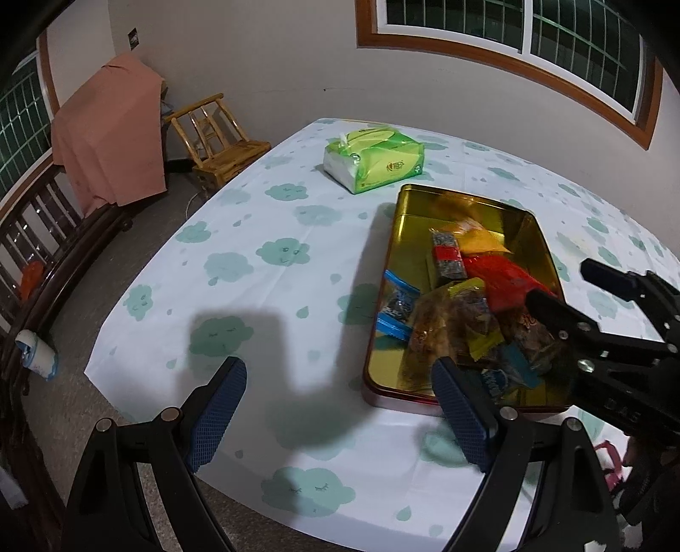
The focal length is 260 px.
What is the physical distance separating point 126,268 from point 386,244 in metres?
1.640

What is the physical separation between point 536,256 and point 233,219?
1.297 ft

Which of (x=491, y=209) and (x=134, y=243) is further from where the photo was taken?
(x=134, y=243)

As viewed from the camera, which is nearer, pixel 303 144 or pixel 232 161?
pixel 303 144

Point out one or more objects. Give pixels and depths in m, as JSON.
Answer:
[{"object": "cloud-print tabletop", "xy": [255, 263], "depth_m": 0.287}]

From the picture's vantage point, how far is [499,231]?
28.9cm

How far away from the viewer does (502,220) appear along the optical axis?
0.901 ft

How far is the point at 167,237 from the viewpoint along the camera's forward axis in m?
1.347

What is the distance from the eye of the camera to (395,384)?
19.9 cm

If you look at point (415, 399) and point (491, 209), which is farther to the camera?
point (491, 209)

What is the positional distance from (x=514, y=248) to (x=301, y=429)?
1.039ft

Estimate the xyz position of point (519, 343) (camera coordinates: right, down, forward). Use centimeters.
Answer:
(14.8, 4.5, 17.3)

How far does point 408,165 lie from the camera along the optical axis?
35.5cm

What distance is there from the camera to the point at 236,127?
1.259 meters

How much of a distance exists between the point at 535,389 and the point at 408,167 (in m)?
0.336

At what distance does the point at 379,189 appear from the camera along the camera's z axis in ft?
1.184

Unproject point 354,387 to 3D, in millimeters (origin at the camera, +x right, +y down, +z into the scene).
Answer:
(12, 80, 200)

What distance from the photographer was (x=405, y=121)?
3.419 feet
